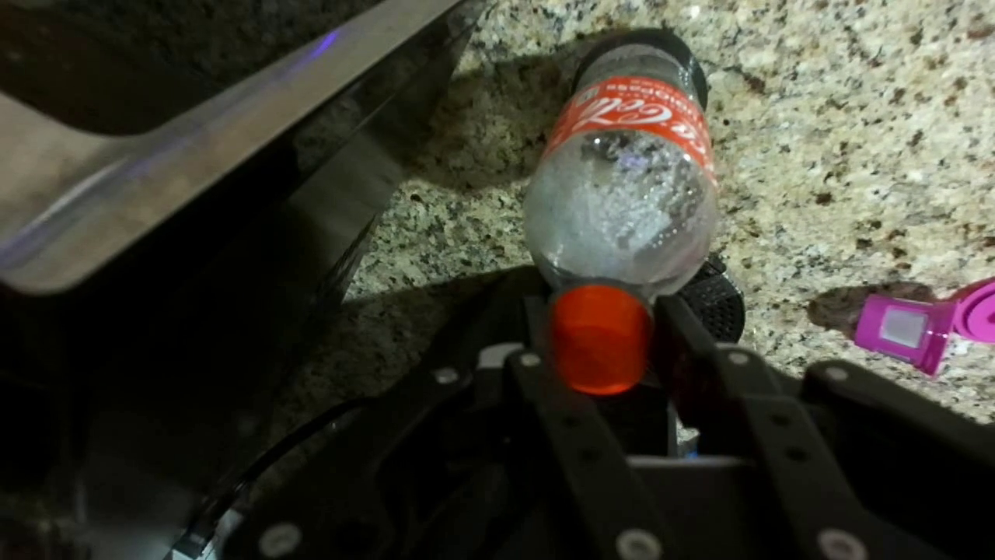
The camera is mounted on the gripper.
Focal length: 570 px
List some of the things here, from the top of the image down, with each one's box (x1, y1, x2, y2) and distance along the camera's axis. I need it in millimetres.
- black mesh object: [678, 254, 745, 343], 376 mm
- pink plastic container: [854, 295, 960, 376], 345 mm

